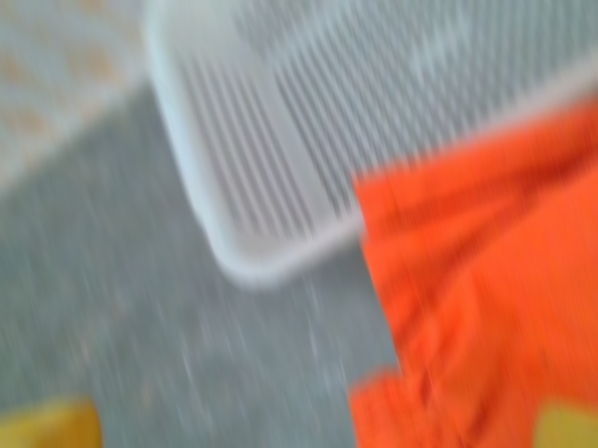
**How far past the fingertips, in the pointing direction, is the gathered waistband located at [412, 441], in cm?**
Roughly 5.5 centimetres.

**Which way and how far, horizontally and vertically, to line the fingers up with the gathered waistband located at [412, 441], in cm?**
3.8 centimetres right, 6.9 centimetres down.

